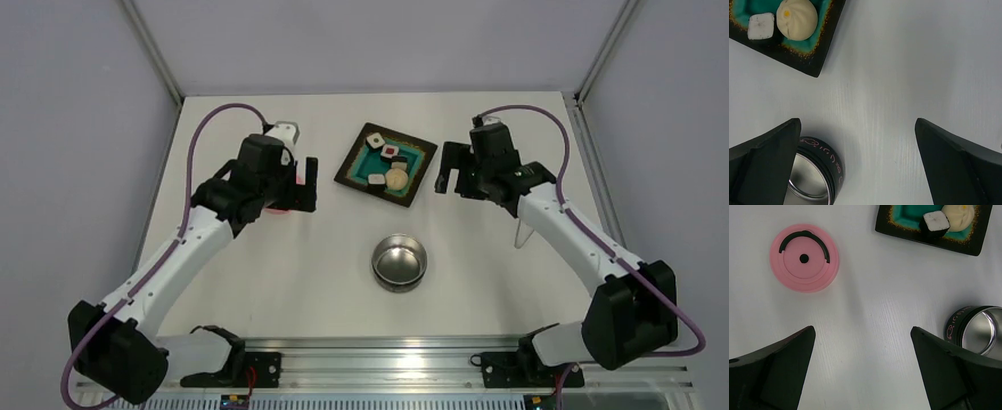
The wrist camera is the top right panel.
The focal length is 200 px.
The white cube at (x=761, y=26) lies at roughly 27.4 centimeters from the camera.
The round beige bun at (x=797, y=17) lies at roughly 25.6 centimeters from the camera.
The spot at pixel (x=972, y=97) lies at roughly 26.6 centimeters from the camera.
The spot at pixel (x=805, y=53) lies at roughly 28.9 centimeters from the camera.
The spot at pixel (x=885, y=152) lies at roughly 30.4 centimeters from the camera.
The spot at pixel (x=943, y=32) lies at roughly 26.1 centimeters from the camera.
